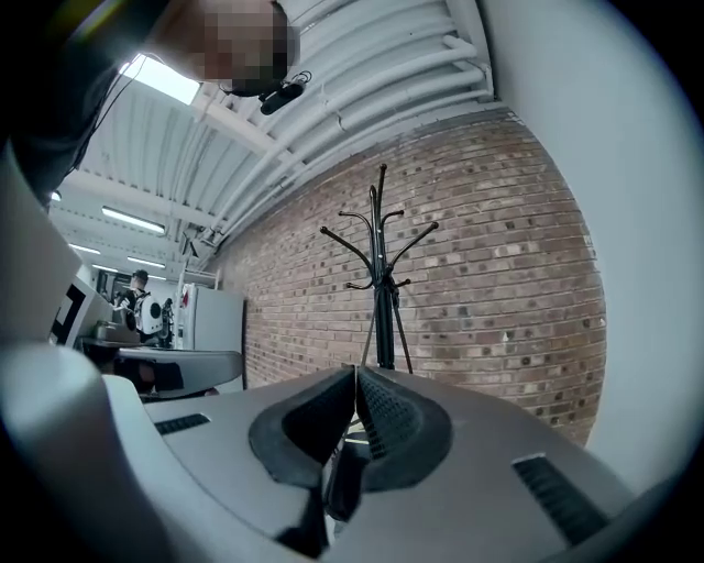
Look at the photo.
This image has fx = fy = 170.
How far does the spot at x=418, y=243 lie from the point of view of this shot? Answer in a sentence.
The spot at x=418, y=243 sits about 0.790 m away.
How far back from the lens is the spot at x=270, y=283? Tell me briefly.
1.461 m, roughly.
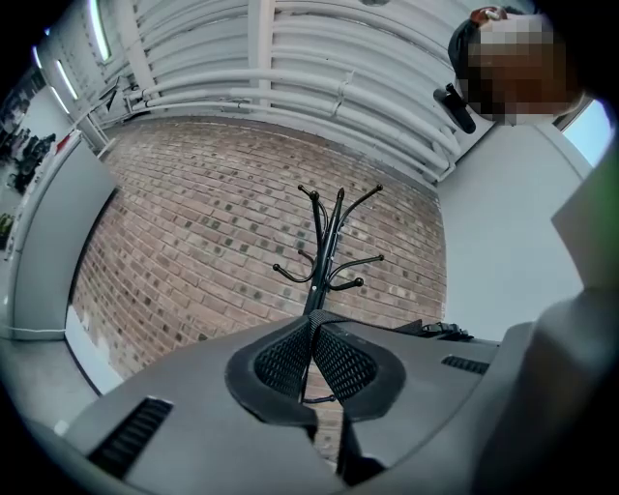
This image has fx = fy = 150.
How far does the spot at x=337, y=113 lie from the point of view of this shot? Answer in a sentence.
The spot at x=337, y=113 sits about 0.831 m away.
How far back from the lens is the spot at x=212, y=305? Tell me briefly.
0.564 m, roughly.
